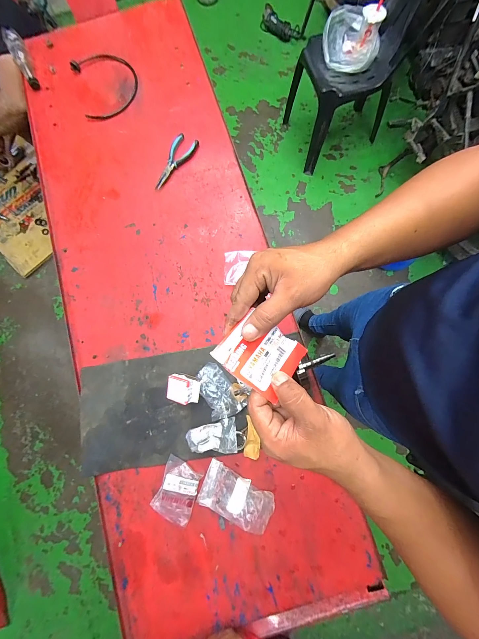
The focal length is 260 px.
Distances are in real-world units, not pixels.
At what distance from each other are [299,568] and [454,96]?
5.335 ft

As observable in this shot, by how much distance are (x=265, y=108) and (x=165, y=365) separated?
1.740m

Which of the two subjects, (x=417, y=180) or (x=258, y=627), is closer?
(x=417, y=180)

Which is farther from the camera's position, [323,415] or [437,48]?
[437,48]

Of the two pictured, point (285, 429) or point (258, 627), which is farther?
point (258, 627)

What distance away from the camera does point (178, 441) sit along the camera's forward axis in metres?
0.630

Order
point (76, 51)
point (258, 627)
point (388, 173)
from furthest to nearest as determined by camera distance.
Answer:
1. point (388, 173)
2. point (76, 51)
3. point (258, 627)

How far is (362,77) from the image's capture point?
3.753 feet

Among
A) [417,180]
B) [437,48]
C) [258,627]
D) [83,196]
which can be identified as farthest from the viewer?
[437,48]

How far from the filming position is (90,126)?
0.809 m

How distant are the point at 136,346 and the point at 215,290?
25.9 centimetres

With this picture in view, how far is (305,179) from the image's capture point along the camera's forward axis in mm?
1494

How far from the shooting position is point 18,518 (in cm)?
118.8

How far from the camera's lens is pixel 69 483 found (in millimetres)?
1223

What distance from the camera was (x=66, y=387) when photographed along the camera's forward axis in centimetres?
133.6

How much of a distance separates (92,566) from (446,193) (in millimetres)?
1787

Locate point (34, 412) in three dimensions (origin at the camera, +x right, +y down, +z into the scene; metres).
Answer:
(-1.029, 0.467, 1.284)

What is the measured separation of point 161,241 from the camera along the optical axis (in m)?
0.737

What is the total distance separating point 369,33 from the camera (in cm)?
105.3

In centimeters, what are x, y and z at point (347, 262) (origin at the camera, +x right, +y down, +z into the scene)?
(11.4, -6.0, 27.1)

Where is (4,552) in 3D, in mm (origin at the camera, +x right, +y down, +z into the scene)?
(-1072, 1060, 1165)

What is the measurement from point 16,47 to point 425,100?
1.600 metres

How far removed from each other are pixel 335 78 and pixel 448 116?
0.489 meters
